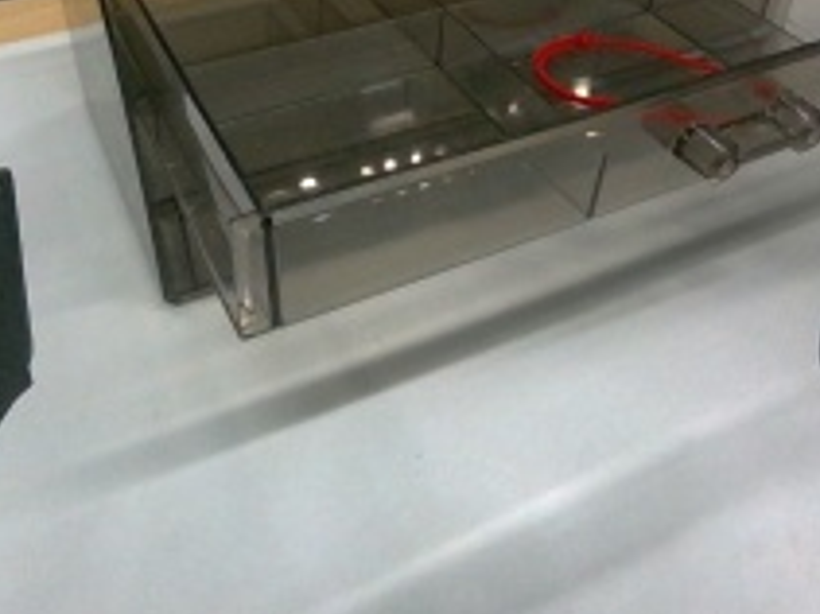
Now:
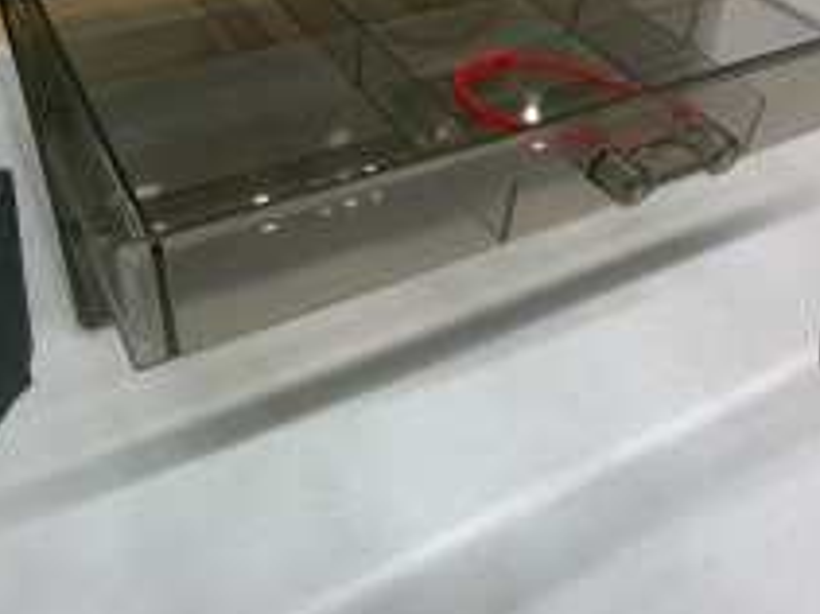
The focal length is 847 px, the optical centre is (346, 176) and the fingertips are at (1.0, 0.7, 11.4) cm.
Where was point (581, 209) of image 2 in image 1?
[667, 185]
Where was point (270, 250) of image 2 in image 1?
[366, 224]
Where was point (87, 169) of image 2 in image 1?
[182, 147]
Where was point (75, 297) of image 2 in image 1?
[161, 273]
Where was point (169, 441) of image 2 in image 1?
[255, 411]
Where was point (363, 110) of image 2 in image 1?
[444, 90]
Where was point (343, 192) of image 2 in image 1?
[439, 168]
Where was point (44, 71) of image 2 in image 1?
[133, 54]
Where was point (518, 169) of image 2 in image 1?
[606, 146]
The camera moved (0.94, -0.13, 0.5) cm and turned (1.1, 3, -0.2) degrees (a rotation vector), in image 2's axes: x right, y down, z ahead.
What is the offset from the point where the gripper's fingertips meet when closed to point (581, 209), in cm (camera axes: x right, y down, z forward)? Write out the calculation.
In image 1: (667, 185)
Lens distortion: small
Without the rotation = (667, 185) rotated by (-1.1, -3, 0.2) degrees = (617, 202)
Parallax in x = 617 - 581 = 36 px
Pixels from centre = 617 - 346 = 271 px
Depth = (focal length * move right - pixels from centre * move ahead) / parallax = (847 * 0.94 - 271 * 0.5) / 36 = (796.18 - 135.5) / 36 = 660.68 / 36 = 18.4 cm
Right of the camera = (x - centre x) * depth / focal length = (581 - 346) * 18.4 / 847 = 5.1 cm
Down from the camera = (y - centre y) * depth / focal length = (209 - 176) * 18.4 / 847 = 0.7 cm
Offset = (right, down, depth) - fingertips = (5.1, 0.7, 18.4) - (1.0, 0.7, 11.4) = (4.1, 0.0, 7.0) cm
Is that point where the fingertips would close? no
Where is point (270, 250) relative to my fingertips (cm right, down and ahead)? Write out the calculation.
In image 1: (366, 224)
Lens distortion: small
Without the rotation = (366, 224) rotated by (-1.1, -3, 0.2) degrees = (321, 240)
Parallax in x = 321 - 270 = 51 px
Pixels from centre = 321 - 346 = -25 px
Depth = (focal length * move right - pixels from centre * move ahead) / parallax = (847 * 0.94 - (-25) * 0.5) / 51 = (796.18 - (-12.5)) / 51 = 808.68 / 51 = 15.9 cm
Right of the camera = (x - centre x) * depth / focal length = (270 - 346) * 15.9 / 847 = -1.4 cm
Down from the camera = (y - centre y) * depth / focal length = (250 - 176) * 15.9 / 847 = 1.4 cm
Offset = (right, down, depth) - fingertips = (-1.4, 1.4, 15.9) - (1.0, 0.7, 11.4) = (-2.4, 0.7, 4.5) cm
Is that point where the fingertips would close? no
